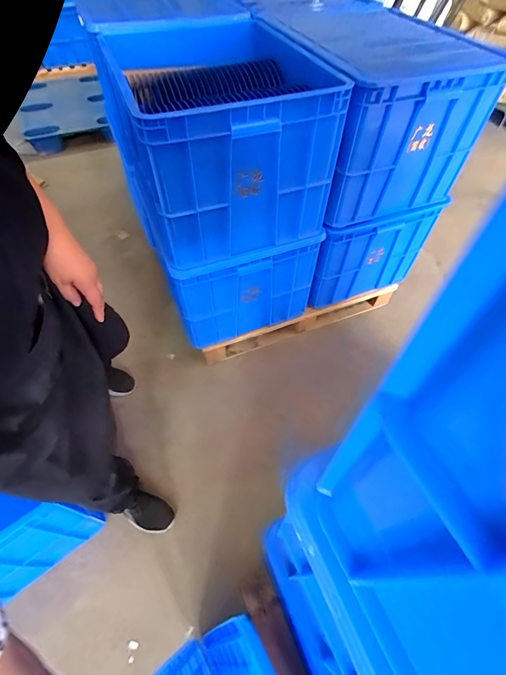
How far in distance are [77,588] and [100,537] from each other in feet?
0.429

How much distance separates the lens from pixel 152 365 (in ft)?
4.621

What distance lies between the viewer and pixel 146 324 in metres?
1.478

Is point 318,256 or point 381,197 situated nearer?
point 381,197

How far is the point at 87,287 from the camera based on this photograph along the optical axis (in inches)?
20.39

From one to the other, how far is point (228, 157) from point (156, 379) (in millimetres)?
906

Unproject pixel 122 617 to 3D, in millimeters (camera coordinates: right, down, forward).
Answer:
(-364, 780, 949)

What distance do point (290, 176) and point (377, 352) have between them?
830 mm

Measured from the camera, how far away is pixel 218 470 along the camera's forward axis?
1.202 m

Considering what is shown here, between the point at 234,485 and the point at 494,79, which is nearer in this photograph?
the point at 494,79

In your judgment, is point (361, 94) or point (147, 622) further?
point (147, 622)

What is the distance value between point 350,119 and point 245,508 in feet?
3.819

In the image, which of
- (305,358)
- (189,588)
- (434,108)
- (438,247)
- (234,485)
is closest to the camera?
(434,108)

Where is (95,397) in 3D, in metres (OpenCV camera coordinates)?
(-0.323, 0.123, 0.697)

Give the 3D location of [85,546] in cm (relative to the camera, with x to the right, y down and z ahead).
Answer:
(-51.0, 63.7, 103.7)

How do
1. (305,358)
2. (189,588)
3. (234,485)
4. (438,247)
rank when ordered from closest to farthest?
(189,588) → (234,485) → (305,358) → (438,247)

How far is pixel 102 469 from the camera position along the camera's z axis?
2.550 ft

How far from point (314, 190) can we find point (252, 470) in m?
0.929

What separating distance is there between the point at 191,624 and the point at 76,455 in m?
0.673

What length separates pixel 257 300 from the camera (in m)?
1.179

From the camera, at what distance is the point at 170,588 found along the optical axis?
1004 mm

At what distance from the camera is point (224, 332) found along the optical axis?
1254mm

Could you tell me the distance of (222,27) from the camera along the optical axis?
1.127m
